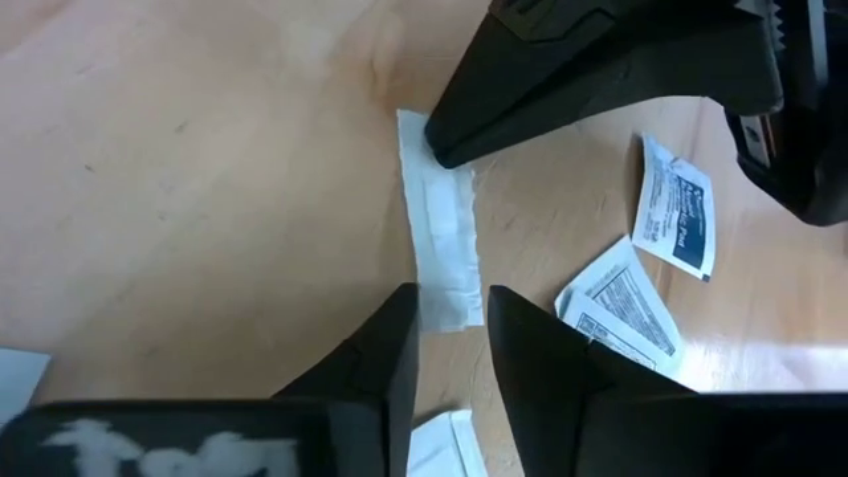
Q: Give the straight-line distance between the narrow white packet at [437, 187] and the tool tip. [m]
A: 0.034
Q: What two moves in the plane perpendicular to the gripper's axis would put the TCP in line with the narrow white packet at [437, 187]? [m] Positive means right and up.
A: (-0.006, 0.028)
